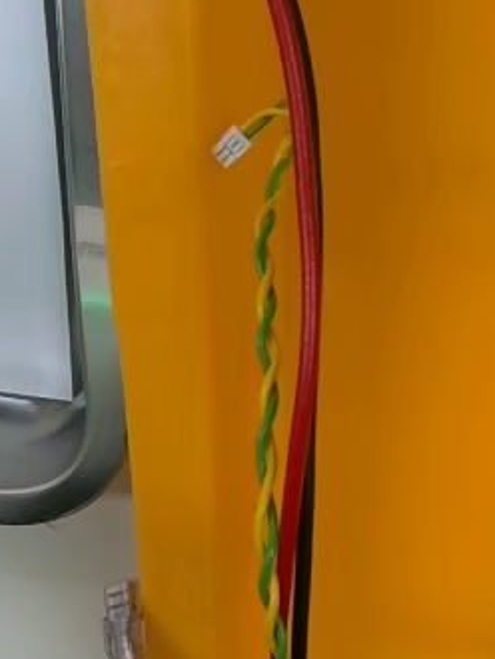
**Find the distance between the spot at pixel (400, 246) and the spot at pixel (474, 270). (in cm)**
1.8 cm.

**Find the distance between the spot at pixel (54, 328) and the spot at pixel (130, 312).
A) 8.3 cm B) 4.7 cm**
A

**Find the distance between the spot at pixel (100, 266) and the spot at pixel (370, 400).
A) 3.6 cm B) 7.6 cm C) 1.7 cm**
B

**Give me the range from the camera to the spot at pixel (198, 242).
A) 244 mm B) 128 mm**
B

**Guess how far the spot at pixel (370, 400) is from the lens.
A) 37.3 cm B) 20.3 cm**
B

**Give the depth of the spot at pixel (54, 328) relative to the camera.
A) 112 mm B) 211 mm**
B

